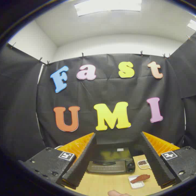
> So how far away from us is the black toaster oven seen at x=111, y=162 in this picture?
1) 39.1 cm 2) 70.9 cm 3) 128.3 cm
1
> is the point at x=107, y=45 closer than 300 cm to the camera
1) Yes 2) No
1
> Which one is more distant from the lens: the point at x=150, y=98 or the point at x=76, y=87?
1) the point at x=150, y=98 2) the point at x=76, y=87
2
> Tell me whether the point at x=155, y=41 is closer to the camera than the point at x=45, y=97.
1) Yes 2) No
2
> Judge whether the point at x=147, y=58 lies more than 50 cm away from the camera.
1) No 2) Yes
2
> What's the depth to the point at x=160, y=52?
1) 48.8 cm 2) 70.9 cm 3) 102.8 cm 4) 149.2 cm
3
